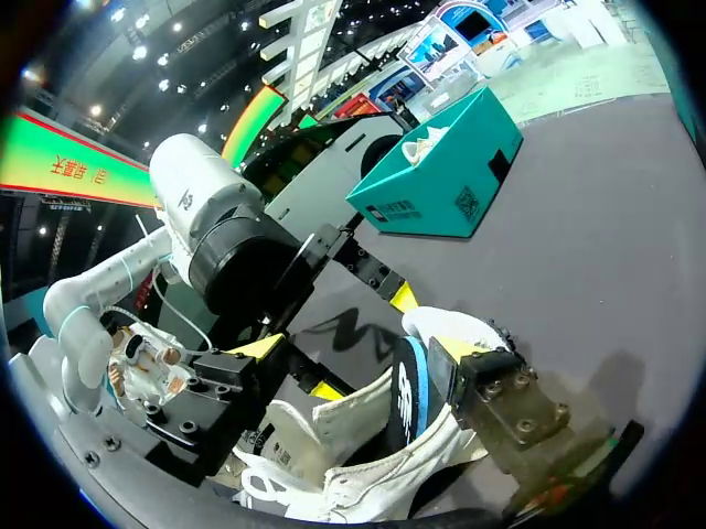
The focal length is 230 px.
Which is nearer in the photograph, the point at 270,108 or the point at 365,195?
the point at 365,195

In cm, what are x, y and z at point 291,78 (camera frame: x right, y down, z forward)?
(-195.3, -517.1, 525.7)

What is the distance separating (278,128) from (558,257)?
7.00 metres

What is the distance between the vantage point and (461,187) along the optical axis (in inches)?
12.40

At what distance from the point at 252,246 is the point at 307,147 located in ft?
8.70

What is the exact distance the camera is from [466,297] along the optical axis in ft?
0.86

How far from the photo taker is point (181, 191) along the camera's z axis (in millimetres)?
176

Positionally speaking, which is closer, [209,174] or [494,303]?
[209,174]

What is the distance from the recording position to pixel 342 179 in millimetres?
2582

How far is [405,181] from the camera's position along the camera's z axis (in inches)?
13.05

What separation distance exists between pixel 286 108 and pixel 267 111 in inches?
29.14

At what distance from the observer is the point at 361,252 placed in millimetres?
180

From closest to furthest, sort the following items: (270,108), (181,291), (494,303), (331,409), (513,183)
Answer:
(331,409) → (494,303) → (513,183) → (181,291) → (270,108)

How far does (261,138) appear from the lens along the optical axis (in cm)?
540.9

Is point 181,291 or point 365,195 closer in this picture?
point 365,195

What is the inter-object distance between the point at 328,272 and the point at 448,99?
6357 millimetres

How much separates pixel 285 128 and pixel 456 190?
6832 millimetres

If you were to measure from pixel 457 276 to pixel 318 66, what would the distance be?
25.289 feet

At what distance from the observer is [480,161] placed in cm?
32.4

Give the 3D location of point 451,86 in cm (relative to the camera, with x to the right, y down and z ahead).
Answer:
(242.2, -435.9, 456.1)

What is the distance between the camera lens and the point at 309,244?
177 mm

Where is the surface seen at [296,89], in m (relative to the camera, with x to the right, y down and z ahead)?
(-1.881, -4.999, 5.644)

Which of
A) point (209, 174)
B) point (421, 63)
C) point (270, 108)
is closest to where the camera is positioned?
point (209, 174)
